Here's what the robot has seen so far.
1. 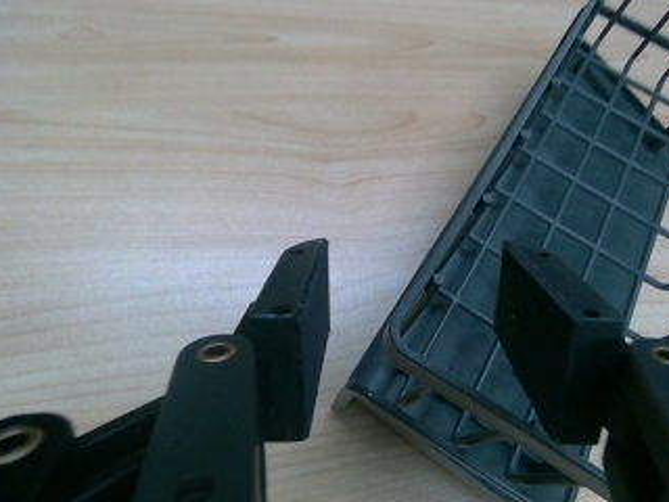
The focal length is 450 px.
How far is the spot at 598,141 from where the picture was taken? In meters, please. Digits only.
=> 0.248
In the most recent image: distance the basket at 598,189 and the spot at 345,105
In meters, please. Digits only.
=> 0.146
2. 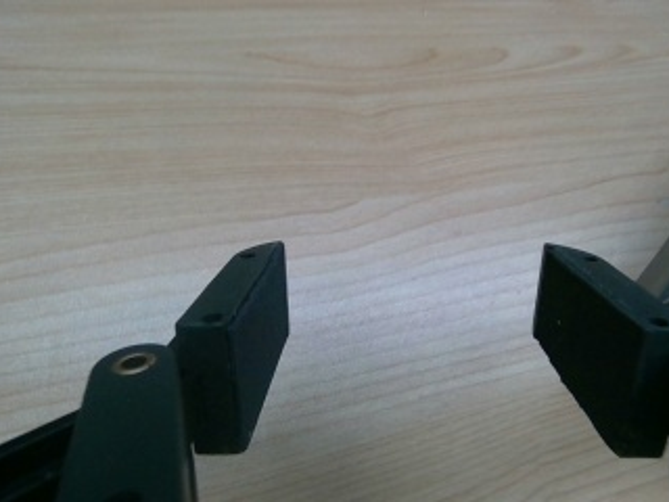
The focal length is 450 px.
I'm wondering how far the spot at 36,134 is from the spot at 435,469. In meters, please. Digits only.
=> 0.191
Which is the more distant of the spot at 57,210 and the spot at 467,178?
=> spot at 467,178
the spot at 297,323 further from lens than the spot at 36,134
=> No.
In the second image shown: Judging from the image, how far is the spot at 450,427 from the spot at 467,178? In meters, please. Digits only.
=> 0.105
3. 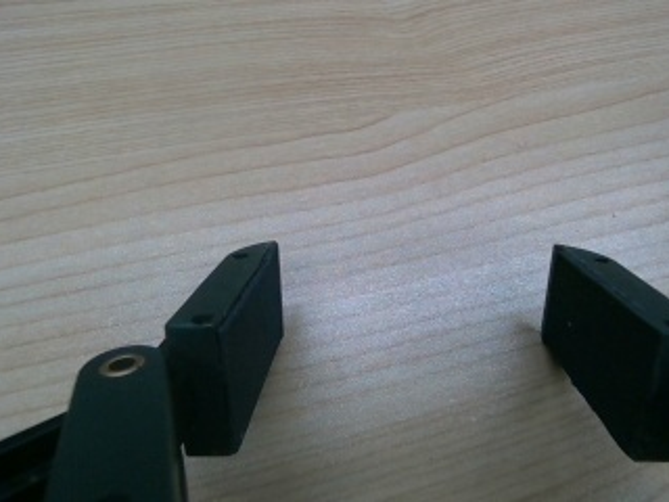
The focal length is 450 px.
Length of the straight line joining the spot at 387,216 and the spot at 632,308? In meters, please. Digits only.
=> 0.069
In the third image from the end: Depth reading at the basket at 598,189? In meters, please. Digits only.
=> 0.234
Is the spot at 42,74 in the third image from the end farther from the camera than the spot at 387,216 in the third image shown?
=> Yes.
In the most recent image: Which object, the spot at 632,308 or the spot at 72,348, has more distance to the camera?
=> spot at 72,348
